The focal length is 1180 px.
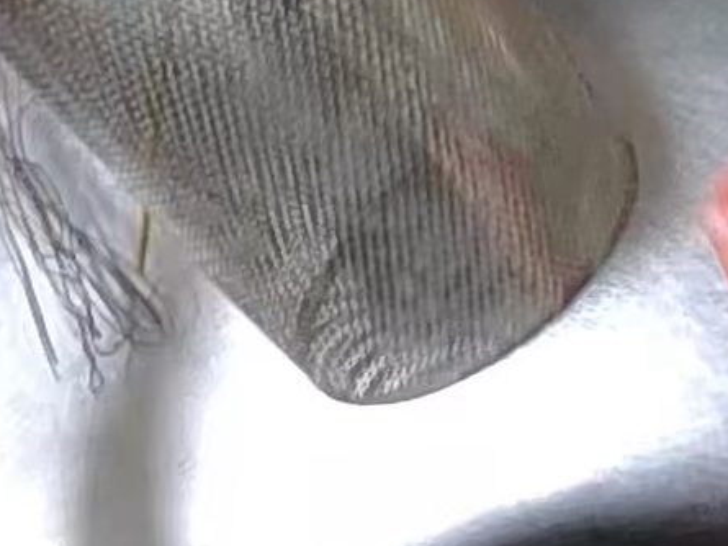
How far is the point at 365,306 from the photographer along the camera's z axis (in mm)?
404

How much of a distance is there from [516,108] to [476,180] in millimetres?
27

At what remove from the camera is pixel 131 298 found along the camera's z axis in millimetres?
585

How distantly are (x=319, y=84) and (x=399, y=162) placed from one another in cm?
3.6

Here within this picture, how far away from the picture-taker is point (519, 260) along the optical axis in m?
0.40

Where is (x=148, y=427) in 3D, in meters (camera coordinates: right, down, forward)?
(-0.101, 0.073, 0.581)

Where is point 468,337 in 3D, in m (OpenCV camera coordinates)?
(0.036, 0.022, 0.400)

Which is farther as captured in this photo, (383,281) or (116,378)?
(116,378)

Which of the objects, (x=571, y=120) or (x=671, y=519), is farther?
(x=671, y=519)

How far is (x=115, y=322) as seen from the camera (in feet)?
1.91

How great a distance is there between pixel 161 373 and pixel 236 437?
0.481ft

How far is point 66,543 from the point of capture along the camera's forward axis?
0.59 metres

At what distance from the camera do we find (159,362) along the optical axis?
58.4 centimetres

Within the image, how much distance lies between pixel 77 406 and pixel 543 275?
26.8cm

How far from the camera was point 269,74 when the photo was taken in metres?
0.38

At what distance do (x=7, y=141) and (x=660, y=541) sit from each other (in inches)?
14.26

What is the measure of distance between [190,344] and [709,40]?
0.966 ft

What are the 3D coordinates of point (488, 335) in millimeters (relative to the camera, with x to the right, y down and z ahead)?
(43, 21, 401)

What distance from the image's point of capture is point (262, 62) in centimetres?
37.7

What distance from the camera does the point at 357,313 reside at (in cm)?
40.6
